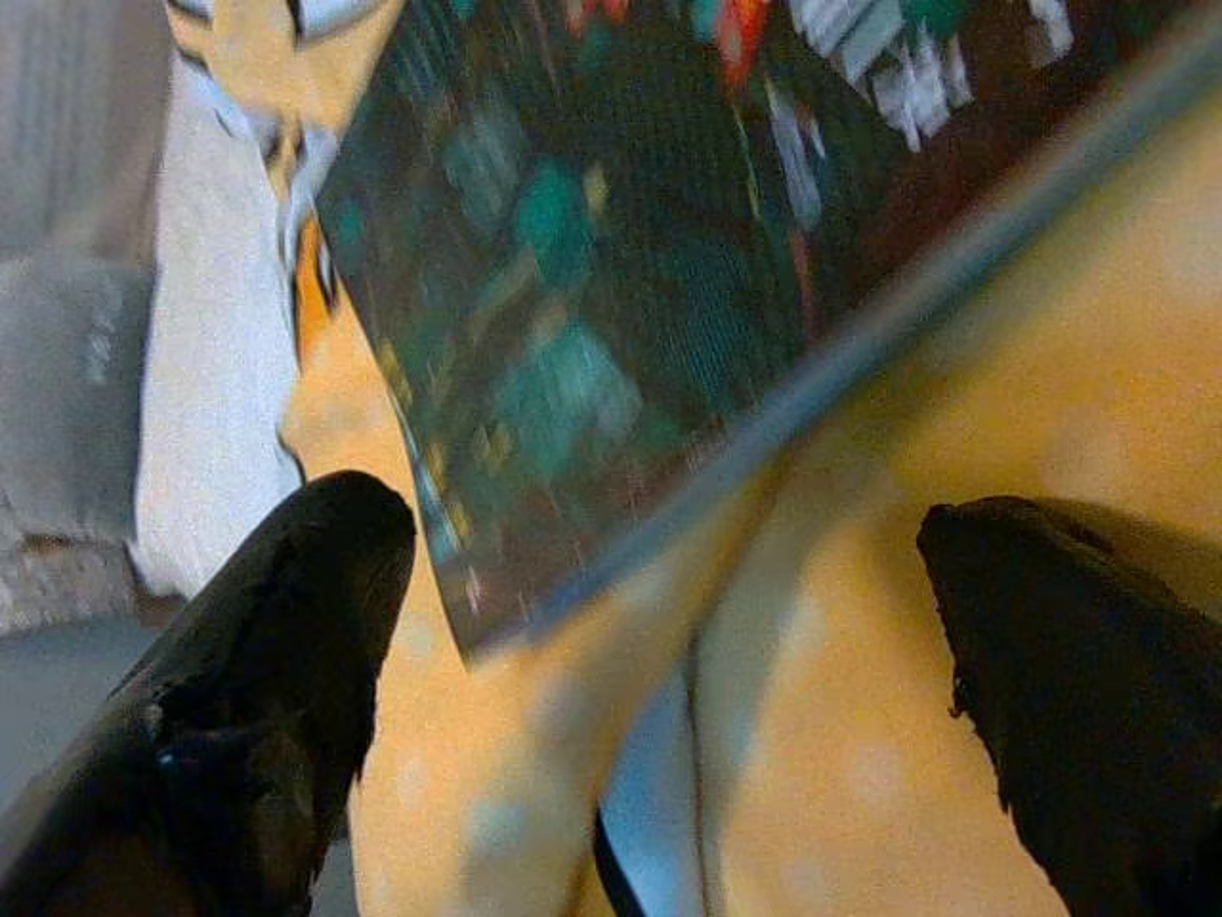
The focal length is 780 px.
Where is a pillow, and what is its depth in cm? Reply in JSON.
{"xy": [73, 310], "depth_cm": 104.1}
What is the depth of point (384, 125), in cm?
18.0
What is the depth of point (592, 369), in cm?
12.2
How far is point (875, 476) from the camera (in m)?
0.11
